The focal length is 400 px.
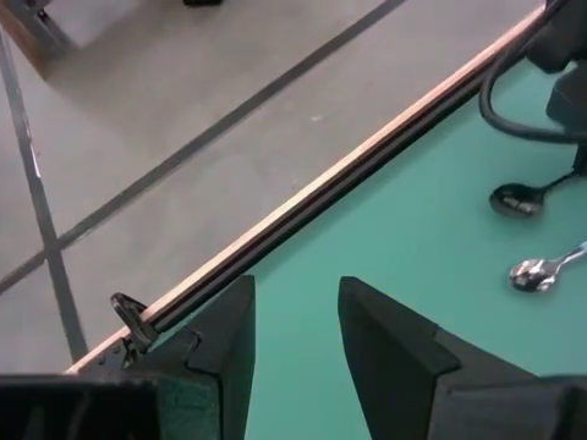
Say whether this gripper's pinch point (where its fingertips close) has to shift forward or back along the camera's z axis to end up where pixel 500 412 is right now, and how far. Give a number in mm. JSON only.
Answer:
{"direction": "back", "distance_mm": 63}

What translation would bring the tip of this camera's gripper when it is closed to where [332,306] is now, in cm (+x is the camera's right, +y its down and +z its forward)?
(3.6, 6.6, 29.1)

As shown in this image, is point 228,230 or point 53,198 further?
point 53,198

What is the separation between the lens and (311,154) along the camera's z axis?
5.158 ft

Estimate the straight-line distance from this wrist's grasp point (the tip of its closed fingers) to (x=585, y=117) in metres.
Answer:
0.298

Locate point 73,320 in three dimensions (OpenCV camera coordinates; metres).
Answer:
(-0.864, 0.397, 1.484)

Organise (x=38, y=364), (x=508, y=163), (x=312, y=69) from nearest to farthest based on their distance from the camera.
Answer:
(x=508, y=163) → (x=38, y=364) → (x=312, y=69)

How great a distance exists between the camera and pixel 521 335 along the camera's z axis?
349 mm

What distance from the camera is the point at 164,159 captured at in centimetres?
178.4

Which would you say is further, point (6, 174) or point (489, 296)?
point (6, 174)

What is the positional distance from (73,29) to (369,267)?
2.974 metres

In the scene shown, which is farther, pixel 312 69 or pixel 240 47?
pixel 240 47

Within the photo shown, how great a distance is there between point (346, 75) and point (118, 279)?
128.5cm

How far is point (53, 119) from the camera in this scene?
2.176m

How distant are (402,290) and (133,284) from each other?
1328mm

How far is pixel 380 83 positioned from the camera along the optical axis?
5.469 feet

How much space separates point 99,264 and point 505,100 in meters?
1.568

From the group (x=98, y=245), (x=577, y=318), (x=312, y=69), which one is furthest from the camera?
(x=312, y=69)

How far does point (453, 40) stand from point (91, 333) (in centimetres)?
185.5

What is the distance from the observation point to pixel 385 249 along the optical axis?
0.414 metres

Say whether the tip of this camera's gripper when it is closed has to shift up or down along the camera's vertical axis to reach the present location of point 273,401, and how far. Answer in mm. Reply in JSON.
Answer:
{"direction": "down", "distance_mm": 152}

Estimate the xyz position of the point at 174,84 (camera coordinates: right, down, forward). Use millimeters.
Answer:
(-625, -707, 2029)

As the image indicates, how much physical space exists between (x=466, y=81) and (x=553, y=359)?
306mm

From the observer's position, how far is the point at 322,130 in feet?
5.329

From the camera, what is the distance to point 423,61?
166.4 centimetres

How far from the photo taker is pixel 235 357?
0.222ft

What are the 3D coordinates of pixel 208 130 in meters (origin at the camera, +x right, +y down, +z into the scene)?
(-0.392, -0.412, 1.797)
